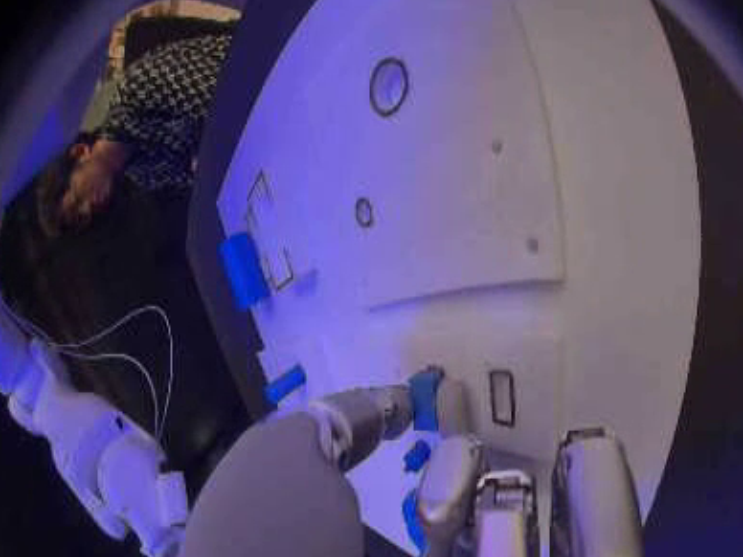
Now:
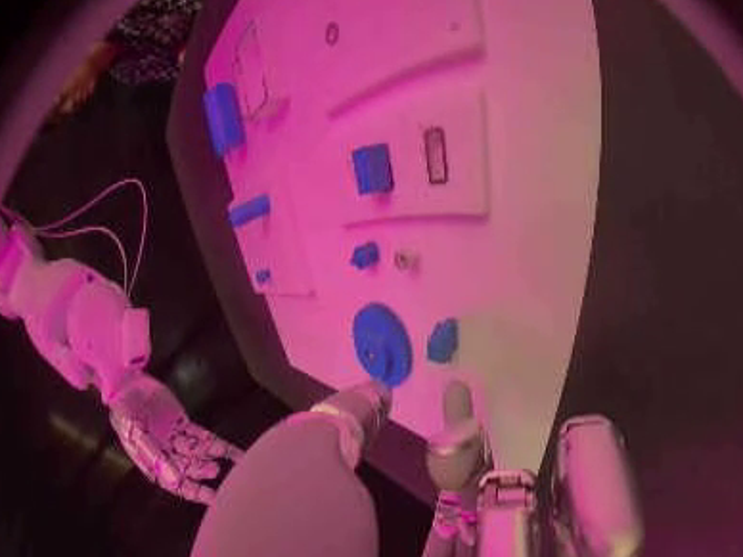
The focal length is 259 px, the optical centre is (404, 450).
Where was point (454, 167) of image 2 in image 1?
[524, 412]
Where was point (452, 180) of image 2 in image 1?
[521, 425]
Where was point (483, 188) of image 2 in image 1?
[555, 435]
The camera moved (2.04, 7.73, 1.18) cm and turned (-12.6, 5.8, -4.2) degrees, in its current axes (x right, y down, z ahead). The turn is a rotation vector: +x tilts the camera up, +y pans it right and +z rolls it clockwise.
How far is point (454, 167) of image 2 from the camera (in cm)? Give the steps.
Match in image 1: (524, 412)
Lens distortion: too large to triangulate
Depth by eye ≈ 9.9 cm
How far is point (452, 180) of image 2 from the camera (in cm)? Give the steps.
Match in image 1: (521, 425)
Lens distortion: too large to triangulate
Depth by eye ≈ 10.3 cm
